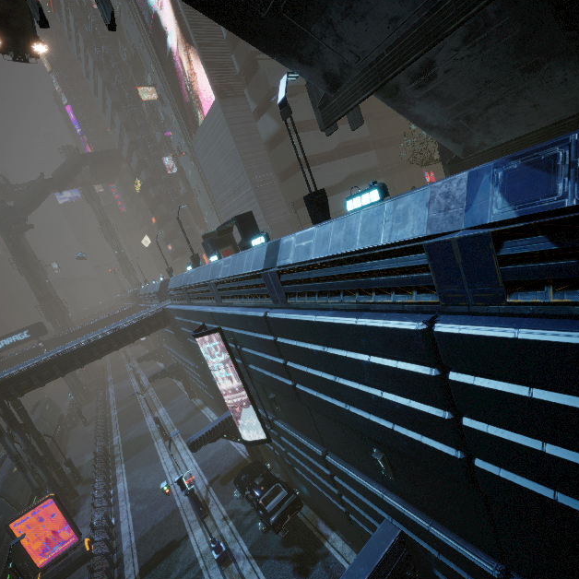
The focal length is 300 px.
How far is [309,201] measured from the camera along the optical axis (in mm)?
10173

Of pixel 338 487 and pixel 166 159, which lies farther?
pixel 166 159

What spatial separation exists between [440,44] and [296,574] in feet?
66.5

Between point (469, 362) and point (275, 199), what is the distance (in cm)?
2670

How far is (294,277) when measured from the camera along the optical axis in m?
8.56

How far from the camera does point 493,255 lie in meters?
4.21

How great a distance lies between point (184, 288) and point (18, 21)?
45.0 ft

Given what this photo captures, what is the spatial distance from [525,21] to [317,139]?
21.7 meters

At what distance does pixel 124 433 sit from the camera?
3288 cm

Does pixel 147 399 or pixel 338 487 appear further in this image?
pixel 147 399

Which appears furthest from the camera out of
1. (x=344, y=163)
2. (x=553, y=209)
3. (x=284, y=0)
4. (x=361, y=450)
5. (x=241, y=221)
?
(x=344, y=163)

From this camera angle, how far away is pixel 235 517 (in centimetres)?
1723

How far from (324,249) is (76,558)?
2446 cm

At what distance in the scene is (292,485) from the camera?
17.6 metres

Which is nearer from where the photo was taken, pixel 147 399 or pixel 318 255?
pixel 318 255

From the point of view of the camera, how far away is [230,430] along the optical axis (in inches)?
729

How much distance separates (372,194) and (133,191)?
76.6 metres

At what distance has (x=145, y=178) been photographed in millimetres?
48531

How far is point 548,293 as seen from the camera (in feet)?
12.9

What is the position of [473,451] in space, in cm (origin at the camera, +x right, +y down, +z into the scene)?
(336, 296, 541)

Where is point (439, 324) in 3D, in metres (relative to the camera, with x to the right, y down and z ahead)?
(2.51, 0.59, 4.96)

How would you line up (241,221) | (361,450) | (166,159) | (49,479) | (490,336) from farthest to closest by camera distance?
1. (166,159)
2. (49,479)
3. (241,221)
4. (361,450)
5. (490,336)

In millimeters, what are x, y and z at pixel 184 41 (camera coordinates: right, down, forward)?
(-14274, -33738, 40121)
